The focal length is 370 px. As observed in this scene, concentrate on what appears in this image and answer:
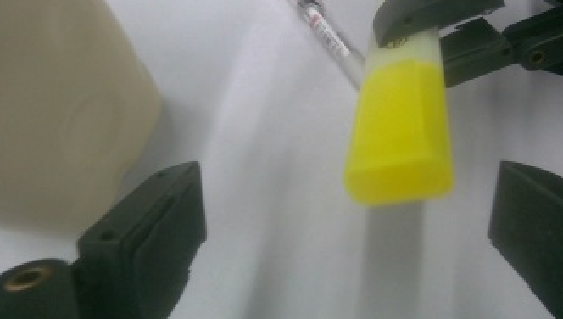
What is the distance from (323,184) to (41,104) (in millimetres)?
109

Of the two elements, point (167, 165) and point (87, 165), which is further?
point (167, 165)

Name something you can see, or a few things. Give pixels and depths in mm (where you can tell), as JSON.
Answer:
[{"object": "beige cup", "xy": [36, 99], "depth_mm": 103}, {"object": "cap", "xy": [399, 128]}]

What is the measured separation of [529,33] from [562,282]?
0.09 metres

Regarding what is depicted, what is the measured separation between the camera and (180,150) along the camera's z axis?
17.6 centimetres

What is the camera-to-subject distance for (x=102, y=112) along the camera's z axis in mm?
131

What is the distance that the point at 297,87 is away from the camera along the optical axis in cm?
18.6

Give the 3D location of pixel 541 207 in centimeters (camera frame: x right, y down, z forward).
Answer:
(5.5, 1.0, 7.3)

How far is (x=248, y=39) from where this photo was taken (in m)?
0.20

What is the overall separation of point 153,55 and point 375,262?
150 millimetres

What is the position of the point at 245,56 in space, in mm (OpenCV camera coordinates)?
(-19, -53, 193)

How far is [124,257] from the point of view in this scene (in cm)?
6.6

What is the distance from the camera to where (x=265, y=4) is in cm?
20.5

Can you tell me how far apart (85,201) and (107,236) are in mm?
85

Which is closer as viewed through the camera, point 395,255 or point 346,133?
point 395,255

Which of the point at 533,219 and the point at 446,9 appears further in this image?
the point at 446,9

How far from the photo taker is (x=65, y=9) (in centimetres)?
10.2

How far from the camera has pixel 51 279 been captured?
2.50 inches
